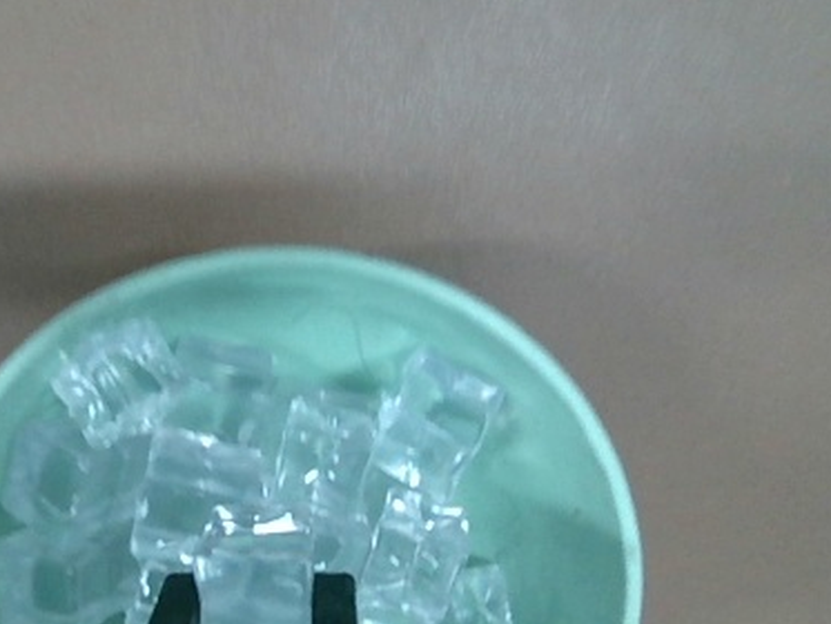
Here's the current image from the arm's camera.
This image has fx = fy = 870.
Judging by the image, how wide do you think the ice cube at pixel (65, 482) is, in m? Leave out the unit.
0.026
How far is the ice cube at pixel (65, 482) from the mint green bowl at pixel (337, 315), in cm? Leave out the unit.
6.7
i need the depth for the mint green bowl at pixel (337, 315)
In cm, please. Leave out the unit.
18.9
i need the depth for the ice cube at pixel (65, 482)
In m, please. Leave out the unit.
0.179
